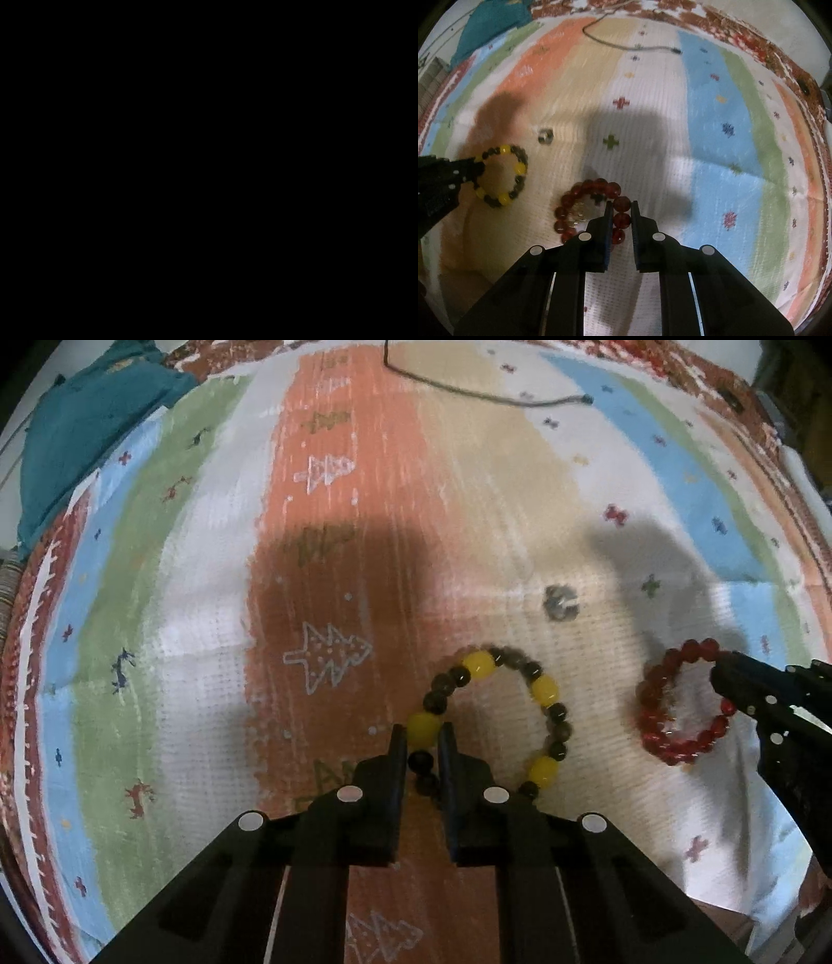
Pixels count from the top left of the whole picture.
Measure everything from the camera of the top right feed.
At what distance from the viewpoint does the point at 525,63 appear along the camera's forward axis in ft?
0.682

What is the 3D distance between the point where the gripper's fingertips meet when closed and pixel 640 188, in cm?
2.9

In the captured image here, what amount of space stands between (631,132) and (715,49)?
1.207ft

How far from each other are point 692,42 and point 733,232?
0.400 meters

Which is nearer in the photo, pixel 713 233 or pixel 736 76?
pixel 713 233

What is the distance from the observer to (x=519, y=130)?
162mm

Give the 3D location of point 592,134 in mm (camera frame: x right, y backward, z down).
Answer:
(-35, -163, -37)

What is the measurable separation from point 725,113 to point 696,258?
20.6 centimetres

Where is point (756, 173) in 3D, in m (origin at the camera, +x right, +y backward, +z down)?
(0.175, -0.157, 0.006)

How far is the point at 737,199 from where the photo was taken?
14.5 centimetres

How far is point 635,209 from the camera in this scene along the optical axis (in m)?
0.108

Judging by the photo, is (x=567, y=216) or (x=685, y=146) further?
(x=685, y=146)

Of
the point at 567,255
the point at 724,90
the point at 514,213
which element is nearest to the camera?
the point at 567,255

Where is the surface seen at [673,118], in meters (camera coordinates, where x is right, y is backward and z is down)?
(0.058, -0.175, -0.059)

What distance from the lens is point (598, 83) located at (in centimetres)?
19.0

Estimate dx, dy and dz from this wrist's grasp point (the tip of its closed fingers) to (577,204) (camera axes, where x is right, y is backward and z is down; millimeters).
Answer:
(-44, -11, -4)

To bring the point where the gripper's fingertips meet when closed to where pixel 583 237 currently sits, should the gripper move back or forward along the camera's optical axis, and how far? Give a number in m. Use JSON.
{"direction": "back", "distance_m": 0.053}

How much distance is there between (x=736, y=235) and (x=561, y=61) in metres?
0.352

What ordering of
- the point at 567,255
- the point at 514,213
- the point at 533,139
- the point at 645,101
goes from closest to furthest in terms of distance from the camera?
the point at 567,255 < the point at 514,213 < the point at 533,139 < the point at 645,101

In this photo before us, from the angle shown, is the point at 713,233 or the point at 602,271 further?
the point at 713,233

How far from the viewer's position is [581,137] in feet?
0.532

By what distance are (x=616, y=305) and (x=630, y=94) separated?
9.29 inches

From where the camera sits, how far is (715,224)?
0.449 feet

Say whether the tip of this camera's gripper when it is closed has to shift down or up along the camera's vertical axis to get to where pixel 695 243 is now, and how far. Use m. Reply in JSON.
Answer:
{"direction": "down", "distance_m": 0.035}

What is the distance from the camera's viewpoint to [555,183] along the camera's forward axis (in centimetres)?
14.6

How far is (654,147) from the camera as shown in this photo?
15.9 centimetres

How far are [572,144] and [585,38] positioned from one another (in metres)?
0.257
